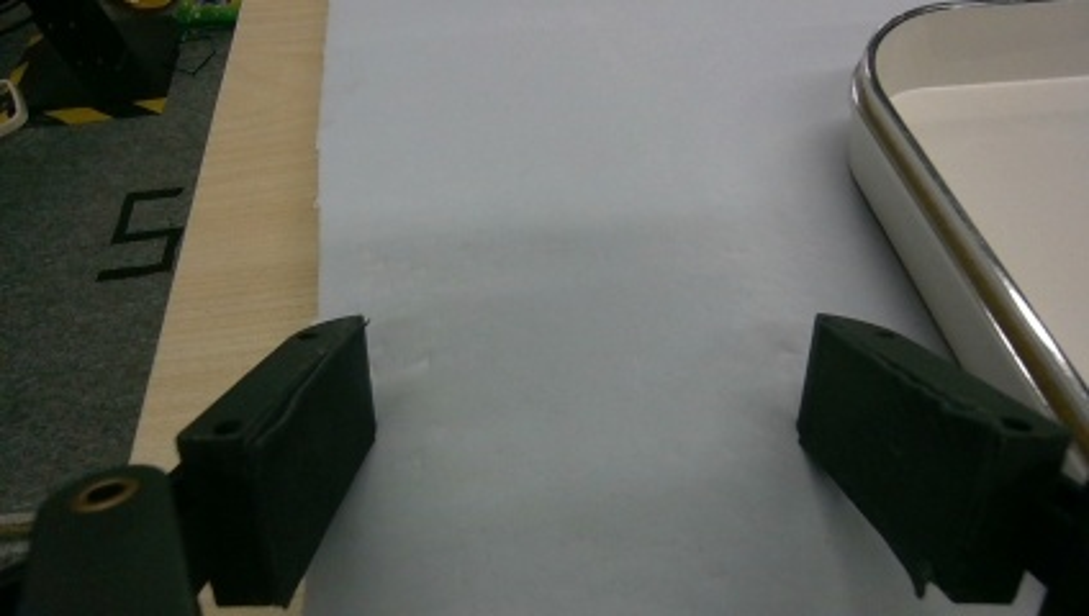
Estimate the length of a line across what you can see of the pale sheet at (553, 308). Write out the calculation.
Physical size ≈ 12.6 cm
Edge pixels: (322, 308), (920, 308)
Size in pixels = 920 − 322 = 598 px
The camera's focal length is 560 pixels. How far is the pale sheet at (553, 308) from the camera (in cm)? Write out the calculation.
Distance from the camera = focal length × physical size / size in pixels = 560 × 12.6 / 598 = 11.8 cm
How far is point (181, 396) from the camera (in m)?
0.125
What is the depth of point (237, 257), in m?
0.147
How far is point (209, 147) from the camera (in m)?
0.170
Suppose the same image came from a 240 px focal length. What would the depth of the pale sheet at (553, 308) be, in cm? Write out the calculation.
Distance from the camera = focal length × physical size / size in pixels = 240 × 12.6 / 598 = 5.1 cm
